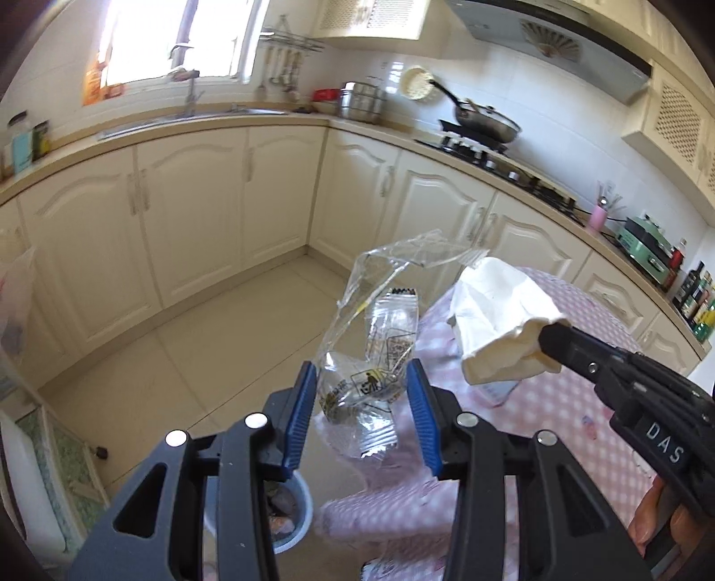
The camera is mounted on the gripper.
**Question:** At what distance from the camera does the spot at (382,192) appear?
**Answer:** approximately 111.2 cm

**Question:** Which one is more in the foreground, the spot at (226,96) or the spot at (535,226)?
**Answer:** the spot at (535,226)

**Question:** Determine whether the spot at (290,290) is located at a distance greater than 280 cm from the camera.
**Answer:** nope

